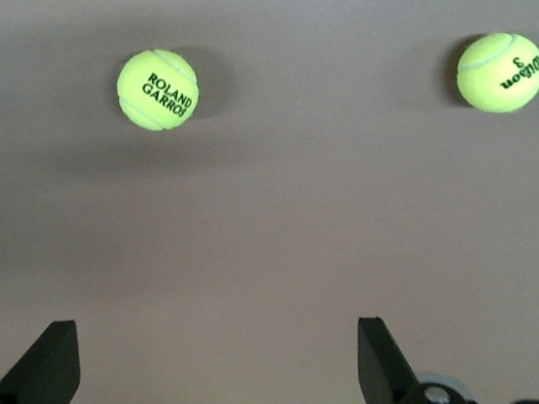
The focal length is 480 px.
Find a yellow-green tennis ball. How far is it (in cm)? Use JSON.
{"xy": [501, 69], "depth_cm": 38.5}
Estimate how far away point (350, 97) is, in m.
0.45
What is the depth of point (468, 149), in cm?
47.0
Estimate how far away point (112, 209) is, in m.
0.48
